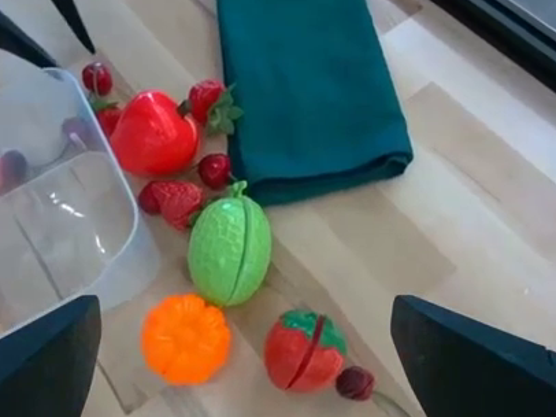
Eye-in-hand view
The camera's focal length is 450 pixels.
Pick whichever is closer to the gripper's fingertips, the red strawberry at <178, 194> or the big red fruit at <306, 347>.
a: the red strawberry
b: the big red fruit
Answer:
b
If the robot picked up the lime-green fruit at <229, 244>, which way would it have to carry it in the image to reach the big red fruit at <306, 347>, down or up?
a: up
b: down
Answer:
b
